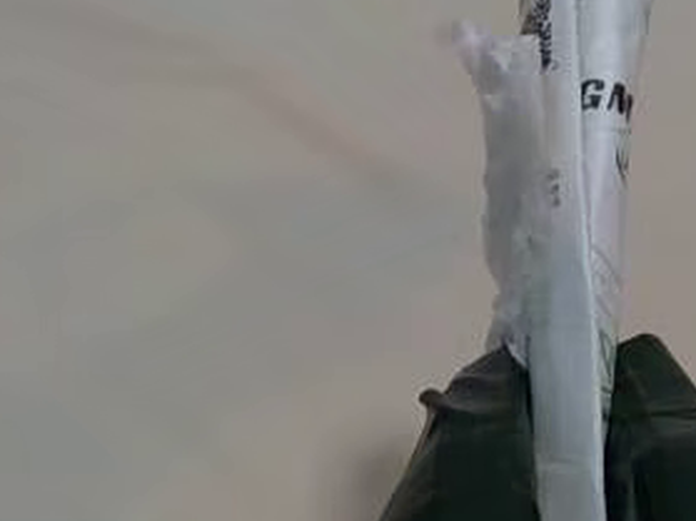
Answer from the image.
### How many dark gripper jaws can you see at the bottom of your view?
There are two dark gripper jaws.

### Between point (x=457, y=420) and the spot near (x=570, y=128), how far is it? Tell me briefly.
It comes to 3.4 centimeters.

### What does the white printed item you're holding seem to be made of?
Thin paper or plastic

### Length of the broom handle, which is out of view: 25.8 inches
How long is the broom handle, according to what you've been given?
The broom handle is 25.8 inches long.

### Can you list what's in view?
I can see a white printed wrapper with a torn edge, my dark gripper fingers and a plain pale surface behind them.

